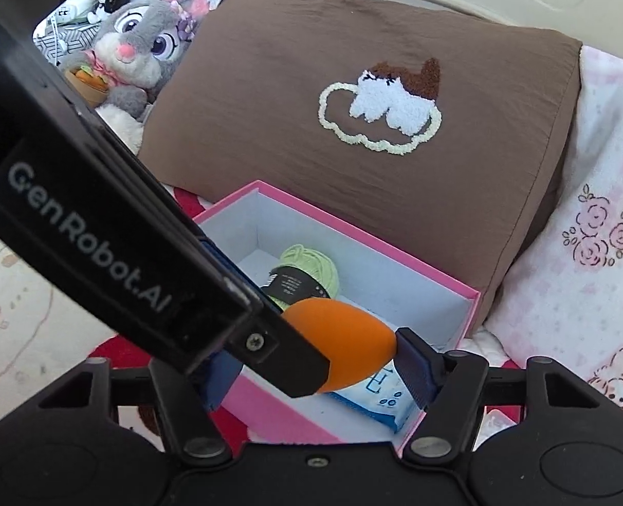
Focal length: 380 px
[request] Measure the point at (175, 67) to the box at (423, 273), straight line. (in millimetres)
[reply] 592 millimeters
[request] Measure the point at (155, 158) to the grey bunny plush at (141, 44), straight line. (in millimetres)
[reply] 222 millimeters
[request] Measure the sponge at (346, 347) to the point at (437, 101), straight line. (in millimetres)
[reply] 315 millimeters
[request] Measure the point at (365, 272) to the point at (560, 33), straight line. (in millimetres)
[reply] 347 millimeters
